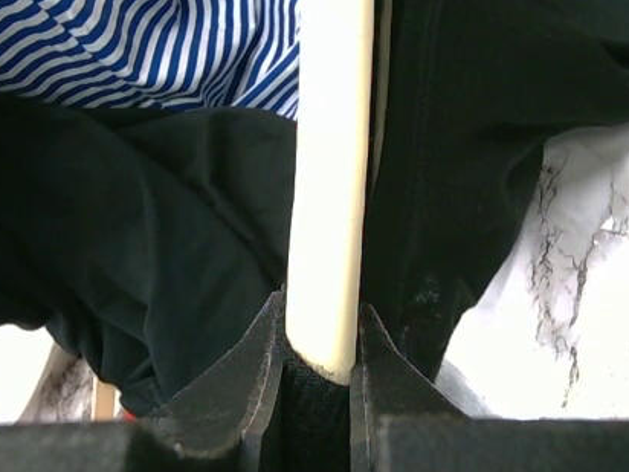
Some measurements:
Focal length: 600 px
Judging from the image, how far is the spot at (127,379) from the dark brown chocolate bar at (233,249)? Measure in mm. No dark brown chocolate bar in view, so I can't say.
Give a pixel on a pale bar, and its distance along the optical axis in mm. (333,95), 96 mm
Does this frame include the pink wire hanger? No.
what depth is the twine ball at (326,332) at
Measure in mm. I can't spot any twine ball.
